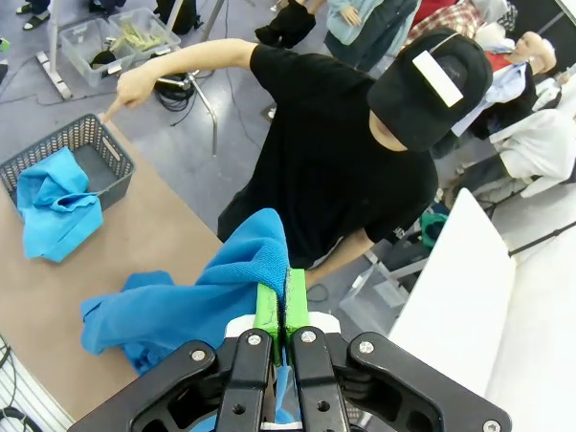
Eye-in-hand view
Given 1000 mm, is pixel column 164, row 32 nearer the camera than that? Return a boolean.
false
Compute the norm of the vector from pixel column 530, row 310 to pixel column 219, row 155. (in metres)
2.317 m
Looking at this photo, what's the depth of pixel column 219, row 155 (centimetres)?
213.7 cm
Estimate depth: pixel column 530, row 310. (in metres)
1.886 m
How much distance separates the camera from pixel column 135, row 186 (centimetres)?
87.5 cm
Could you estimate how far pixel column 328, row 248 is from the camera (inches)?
39.3 in
